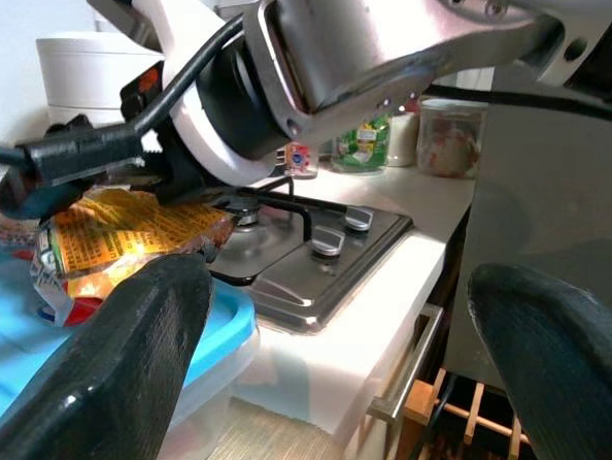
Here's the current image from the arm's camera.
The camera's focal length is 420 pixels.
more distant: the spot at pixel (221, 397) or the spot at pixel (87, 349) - the spot at pixel (221, 397)
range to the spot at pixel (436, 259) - 466 mm
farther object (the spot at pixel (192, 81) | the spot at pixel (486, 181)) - the spot at pixel (486, 181)
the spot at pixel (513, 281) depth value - 86 mm
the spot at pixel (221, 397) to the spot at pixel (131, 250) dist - 85 mm
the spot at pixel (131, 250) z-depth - 181 mm
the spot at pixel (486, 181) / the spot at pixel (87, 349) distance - 454 mm
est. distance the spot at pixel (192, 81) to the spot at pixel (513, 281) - 132 mm
